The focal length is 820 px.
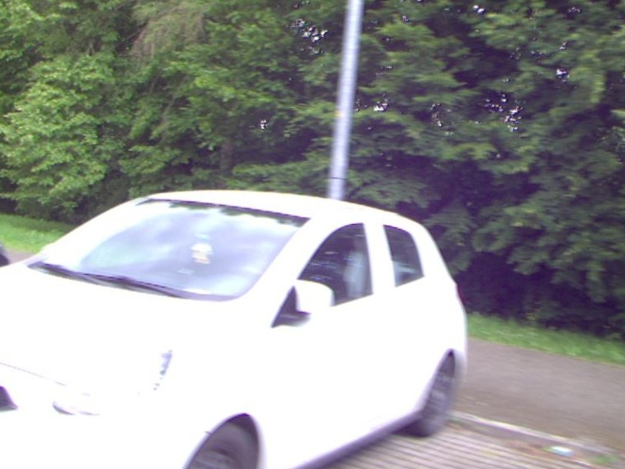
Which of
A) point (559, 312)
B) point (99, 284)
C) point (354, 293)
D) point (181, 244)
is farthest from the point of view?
point (559, 312)

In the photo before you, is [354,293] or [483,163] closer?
[354,293]

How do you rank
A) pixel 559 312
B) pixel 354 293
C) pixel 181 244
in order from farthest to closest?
pixel 559 312 → pixel 181 244 → pixel 354 293

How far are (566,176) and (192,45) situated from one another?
9201mm

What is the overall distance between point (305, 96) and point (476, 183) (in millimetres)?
3984

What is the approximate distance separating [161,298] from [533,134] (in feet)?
29.4

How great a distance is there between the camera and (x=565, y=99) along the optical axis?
1185cm

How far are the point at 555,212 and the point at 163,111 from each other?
12623 mm

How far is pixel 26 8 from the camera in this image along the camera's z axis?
65.3ft

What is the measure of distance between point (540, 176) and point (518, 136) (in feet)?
5.15

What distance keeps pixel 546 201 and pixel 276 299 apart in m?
8.89

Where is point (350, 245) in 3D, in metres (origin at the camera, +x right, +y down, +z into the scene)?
(0.23, 0.06, 4.91)

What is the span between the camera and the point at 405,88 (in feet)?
40.0

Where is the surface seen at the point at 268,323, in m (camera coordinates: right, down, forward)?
(-0.19, 0.37, 3.57)

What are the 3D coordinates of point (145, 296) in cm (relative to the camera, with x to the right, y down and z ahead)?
(-72, 26, 360)

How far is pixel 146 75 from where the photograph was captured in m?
21.1

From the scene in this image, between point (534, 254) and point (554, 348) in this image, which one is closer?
point (554, 348)

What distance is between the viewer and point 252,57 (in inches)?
579

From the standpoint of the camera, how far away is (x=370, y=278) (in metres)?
4.64

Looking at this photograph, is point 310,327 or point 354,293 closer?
point 310,327

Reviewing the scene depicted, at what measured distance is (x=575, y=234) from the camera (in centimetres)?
1134

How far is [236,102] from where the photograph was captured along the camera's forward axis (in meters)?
15.0

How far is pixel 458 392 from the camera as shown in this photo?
5.95 metres
